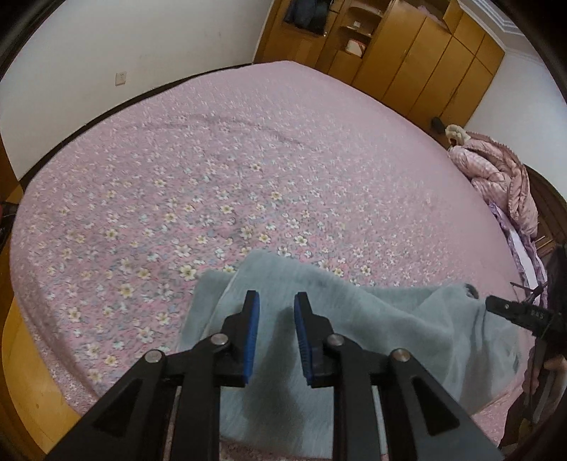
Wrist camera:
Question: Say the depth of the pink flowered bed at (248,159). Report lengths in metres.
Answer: 0.214 metres

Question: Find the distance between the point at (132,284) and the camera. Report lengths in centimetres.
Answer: 11.4 centimetres

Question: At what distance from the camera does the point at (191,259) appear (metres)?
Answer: 0.137 metres

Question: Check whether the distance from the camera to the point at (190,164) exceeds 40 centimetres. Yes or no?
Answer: no

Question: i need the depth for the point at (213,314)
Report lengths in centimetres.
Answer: 12.1 centimetres

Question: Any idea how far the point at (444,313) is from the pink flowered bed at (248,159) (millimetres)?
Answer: 269 millimetres

